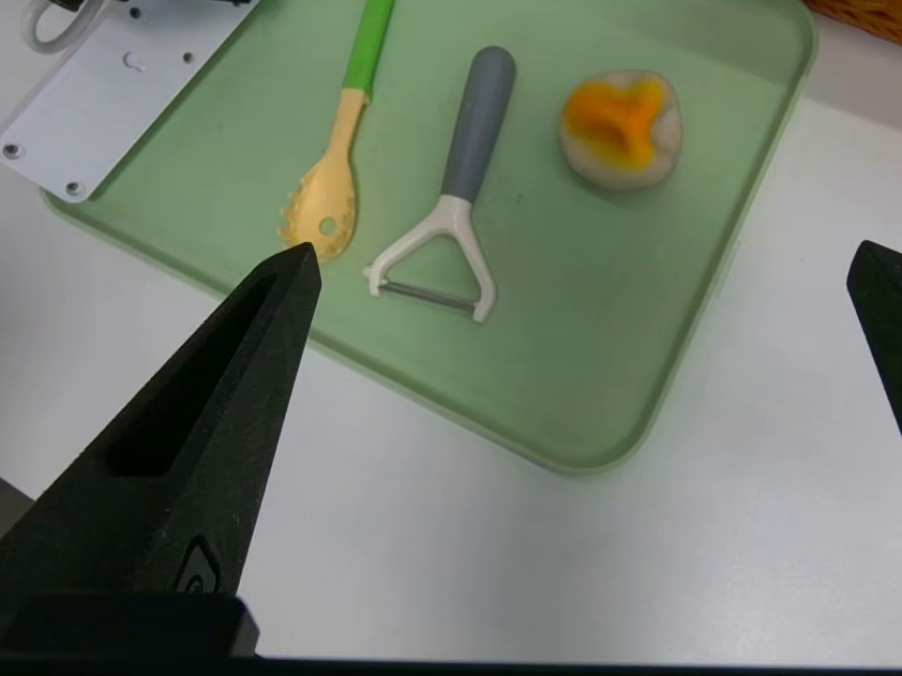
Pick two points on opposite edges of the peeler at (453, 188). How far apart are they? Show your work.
Real size ~ 13.6 cm
Endpoints: (426, 300), (489, 46)
Size in the image = sqrt((489 - 426)**2 + (300 - 46)**2) = 262 px
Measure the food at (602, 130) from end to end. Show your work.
Real size ~ 5.8 cm
Endpoints: (558, 130), (681, 130)
Size in the image = 681 - 558 = 123 px
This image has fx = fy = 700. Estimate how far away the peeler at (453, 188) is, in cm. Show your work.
Depth = focal length * real size / size in the image = 700 * 13.6 / 262 = 36.3 cm
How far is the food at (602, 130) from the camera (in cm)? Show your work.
Depth = focal length * real size / size in the image = 700 * 5.8 / 123 = 33.0 cm
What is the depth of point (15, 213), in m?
0.415
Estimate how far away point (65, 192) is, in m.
0.402
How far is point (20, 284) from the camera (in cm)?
40.3
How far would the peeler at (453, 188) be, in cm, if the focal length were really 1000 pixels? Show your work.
Depth = focal length * real size / size in the image = 1000 * 13.6 / 262 = 51.9 cm
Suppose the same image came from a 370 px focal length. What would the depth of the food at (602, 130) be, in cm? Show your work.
Depth = focal length * real size / size in the image = 370 * 5.8 / 123 = 17.4 cm
